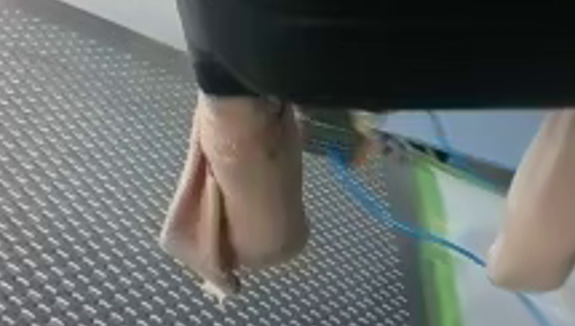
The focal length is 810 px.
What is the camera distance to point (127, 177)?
761 mm

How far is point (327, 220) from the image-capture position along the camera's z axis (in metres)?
0.847

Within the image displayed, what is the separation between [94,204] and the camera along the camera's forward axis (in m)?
0.712

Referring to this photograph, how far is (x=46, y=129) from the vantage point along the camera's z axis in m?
0.765

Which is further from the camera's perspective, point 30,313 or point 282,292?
point 282,292

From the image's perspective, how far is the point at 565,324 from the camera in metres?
0.904

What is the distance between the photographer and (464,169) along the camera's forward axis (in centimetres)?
109.2

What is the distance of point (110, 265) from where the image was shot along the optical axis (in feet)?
2.173

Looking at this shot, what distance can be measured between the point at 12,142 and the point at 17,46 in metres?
0.162

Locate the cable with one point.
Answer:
(418, 236)

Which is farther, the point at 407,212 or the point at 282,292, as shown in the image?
the point at 407,212

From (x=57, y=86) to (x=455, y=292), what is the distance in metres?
0.456

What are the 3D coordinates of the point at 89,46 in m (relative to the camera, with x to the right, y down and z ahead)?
(-0.213, -0.126, 0.913)

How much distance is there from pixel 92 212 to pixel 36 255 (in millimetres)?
76

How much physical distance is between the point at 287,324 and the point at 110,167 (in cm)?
22.0

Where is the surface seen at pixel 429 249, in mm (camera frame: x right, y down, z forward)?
(157, 97, 892)

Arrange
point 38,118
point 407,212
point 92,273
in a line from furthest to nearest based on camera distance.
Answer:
point 407,212 → point 38,118 → point 92,273

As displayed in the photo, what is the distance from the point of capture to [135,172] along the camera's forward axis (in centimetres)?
77.2
